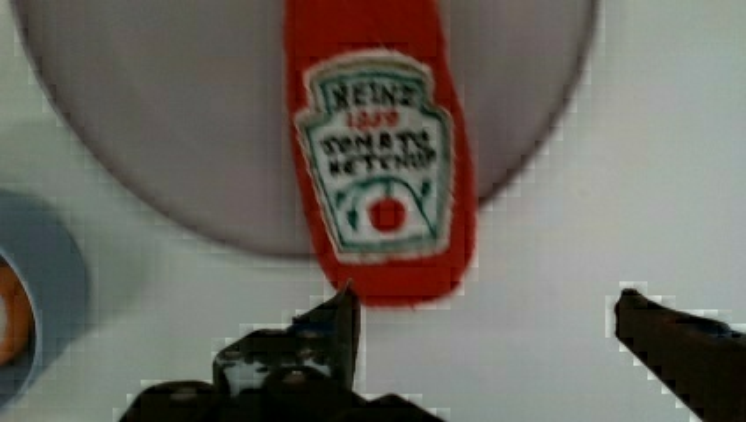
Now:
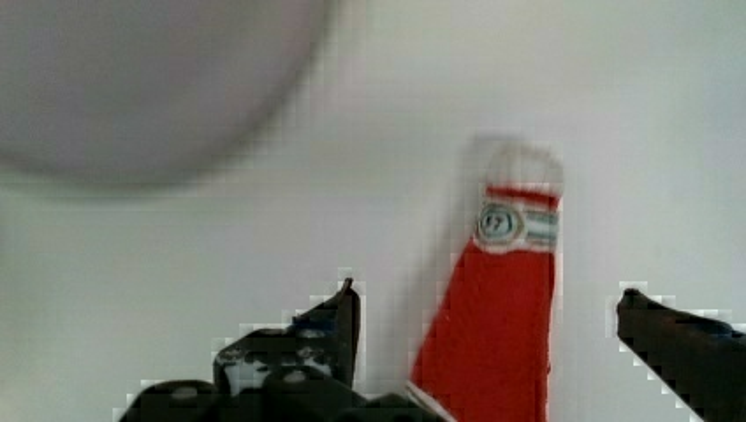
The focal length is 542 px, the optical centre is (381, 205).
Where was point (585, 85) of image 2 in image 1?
out of view
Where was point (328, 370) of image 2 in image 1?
on the gripper
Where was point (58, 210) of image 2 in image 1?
out of view
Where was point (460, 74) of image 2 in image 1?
out of view
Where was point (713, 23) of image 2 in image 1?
out of view
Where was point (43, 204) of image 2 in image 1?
out of view
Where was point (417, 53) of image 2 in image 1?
out of view
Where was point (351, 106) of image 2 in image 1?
out of view
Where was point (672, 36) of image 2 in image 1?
out of view
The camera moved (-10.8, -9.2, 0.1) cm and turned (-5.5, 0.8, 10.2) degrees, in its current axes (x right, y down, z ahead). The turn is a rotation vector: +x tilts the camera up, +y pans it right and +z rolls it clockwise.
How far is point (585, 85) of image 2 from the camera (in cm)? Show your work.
Same point in image 1: out of view, so can't triangulate
Depth by eye ≈ 24.6 cm
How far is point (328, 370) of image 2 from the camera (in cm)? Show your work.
Same point in image 1: it moves with the camera, so can't triangulate
Depth by eye ≈ 10.8 cm
